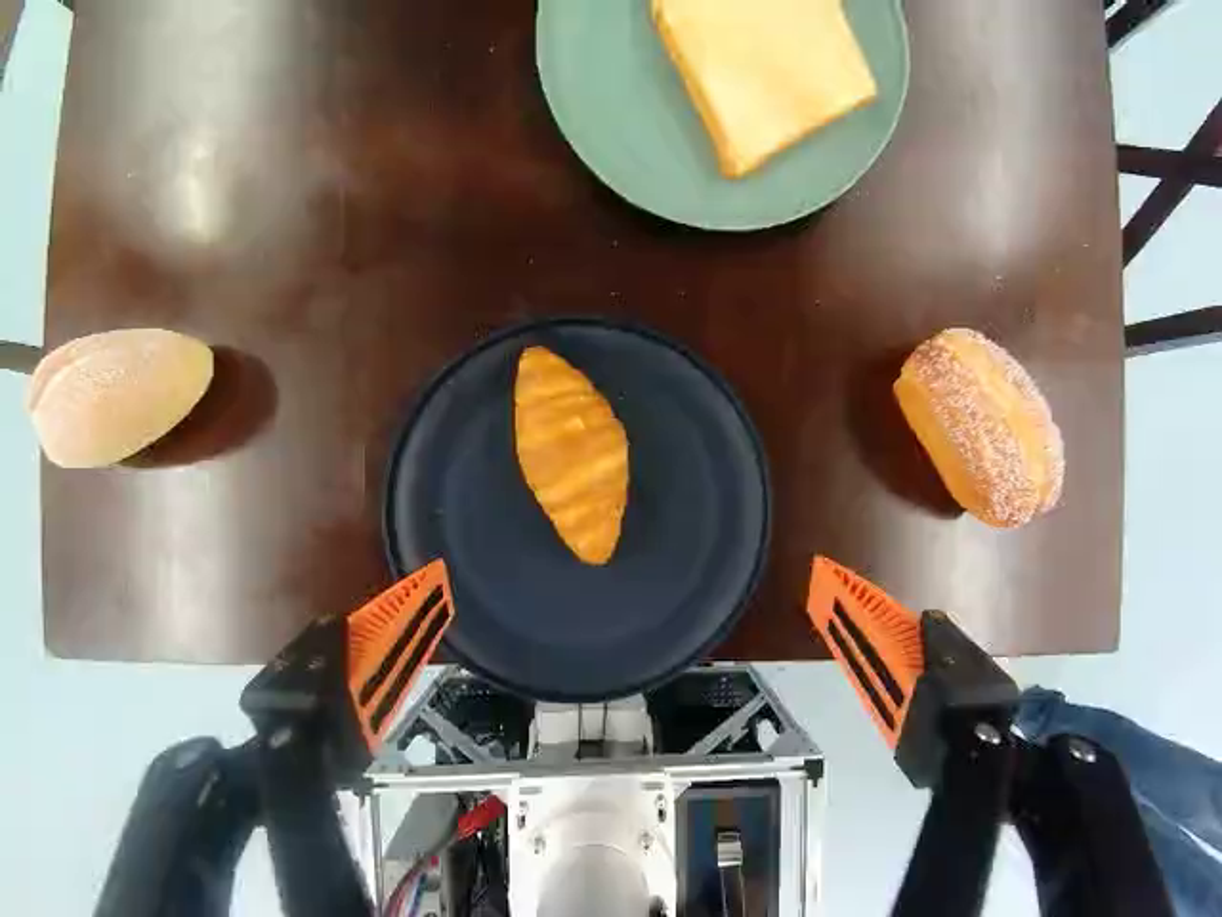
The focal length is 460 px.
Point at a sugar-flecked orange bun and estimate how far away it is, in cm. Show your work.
Pixel: (980, 425)
Opposite edges: (931, 336), (1039, 514)
Span in the image = sqrt((1039 - 931)^2 + (514 - 336)^2) = 208 px
Actual span: about 13.4 cm
Depth = focal length * actual span / span in the image = 460 * 13.4 / 208 = 29.6 cm
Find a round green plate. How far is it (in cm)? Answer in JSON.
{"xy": [596, 134], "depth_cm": 31.1}
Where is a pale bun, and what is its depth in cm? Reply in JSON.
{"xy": [119, 396], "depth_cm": 26.3}
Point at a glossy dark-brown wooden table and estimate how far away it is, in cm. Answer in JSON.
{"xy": [287, 516], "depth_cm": 31.7}
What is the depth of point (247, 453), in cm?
31.5
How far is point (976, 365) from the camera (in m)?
0.280
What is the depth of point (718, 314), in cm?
32.7
